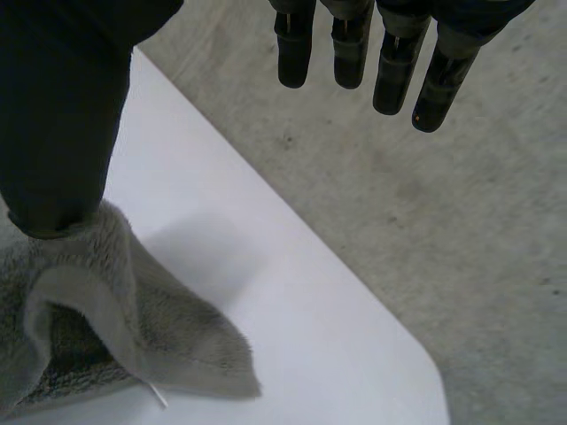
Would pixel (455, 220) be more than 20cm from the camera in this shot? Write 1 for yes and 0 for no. 1
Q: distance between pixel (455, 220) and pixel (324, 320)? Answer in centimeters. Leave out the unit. 25.6
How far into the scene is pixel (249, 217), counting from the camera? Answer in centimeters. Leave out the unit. 45.7
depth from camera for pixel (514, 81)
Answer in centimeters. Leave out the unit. 44.2
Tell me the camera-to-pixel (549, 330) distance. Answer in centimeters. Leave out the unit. 51.6
